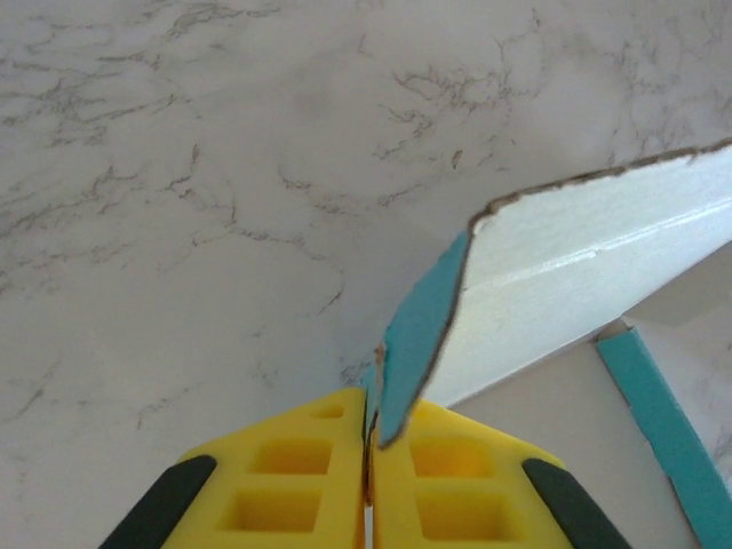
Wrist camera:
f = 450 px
Depth of the spot at pixel (305, 293) from the viewer, in centimetres? Number only.
=> 21.9
Depth of the spot at pixel (162, 175) from the viewer, in centimetres? Number only.
=> 21.0
Depth of the spot at pixel (81, 379) from the viewer, in centimetres? Number only.
=> 17.9
Depth of the spot at pixel (141, 214) from the viewer, in centimetres? Number only.
=> 20.3
Depth of the spot at pixel (197, 515) from the viewer, in centimetres? Number only.
=> 5.2
Depth of the spot at pixel (279, 126) from the viewer, in centimetres? Number only.
=> 23.7
What's the length of the vector from the spot at pixel (197, 515) to the spot at pixel (81, 379), in centimetres? Number only.
=> 15.9
If I'm looking through this camera, how far away is the spot at pixel (682, 21), in centimetres? Number only.
=> 39.8
